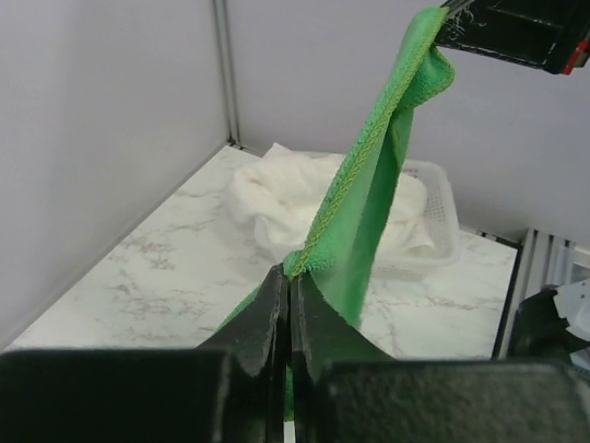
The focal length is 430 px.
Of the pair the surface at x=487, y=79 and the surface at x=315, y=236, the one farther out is the surface at x=487, y=79.
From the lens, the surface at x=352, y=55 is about 82.8 cm away.
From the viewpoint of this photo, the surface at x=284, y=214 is 77.4 cm away.
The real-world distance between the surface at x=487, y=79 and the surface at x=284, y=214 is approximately 42.5 cm.
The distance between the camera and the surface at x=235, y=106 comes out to 106.1 cm.
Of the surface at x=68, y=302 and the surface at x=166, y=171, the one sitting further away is the surface at x=166, y=171.
